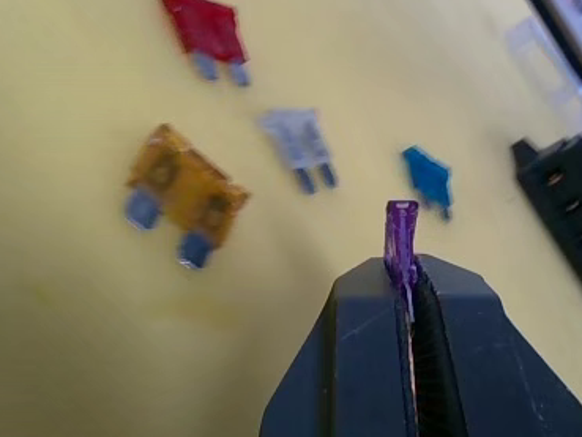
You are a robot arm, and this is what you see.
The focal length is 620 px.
camera range to the purple fuse at <399, 240> (mm)	103
viewer distance to the grey fuse at <300, 142> (mm)	154
the teal fuse at <426, 175> or the red fuse at <204, 27> nearer camera	red fuse
sensor-to-orange fuse at <186, 188> distance (mm)	113
camera range to the point at <462, 366> (mm)	66
which farther the point at <238, 78> or the point at <243, 343>	point at <238, 78>
the point at <365, 368> observed depth (mm)	67
viewer distance to the point at <111, 18> (mm)	132
